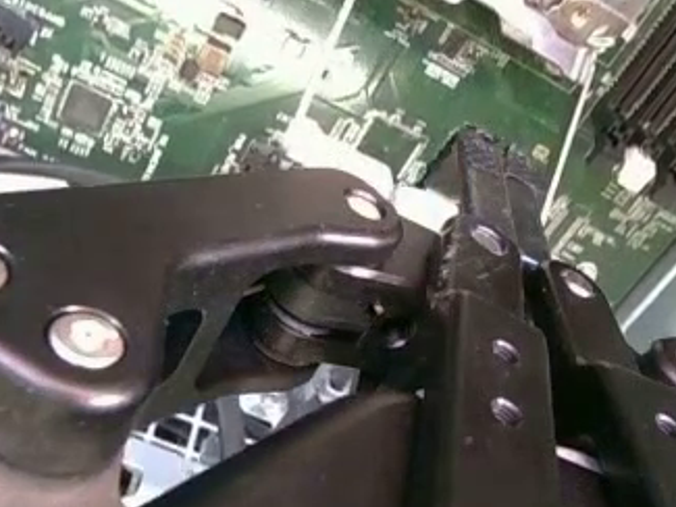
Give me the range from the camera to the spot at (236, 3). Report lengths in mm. 204 millimeters
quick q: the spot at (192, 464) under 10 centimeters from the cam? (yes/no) No
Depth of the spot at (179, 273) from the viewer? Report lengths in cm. 8.7 centimeters
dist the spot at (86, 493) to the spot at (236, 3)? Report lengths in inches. 6.1 inches
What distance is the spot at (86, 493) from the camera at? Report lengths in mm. 71 millimeters
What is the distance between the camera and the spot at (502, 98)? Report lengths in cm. 21.4 centimeters
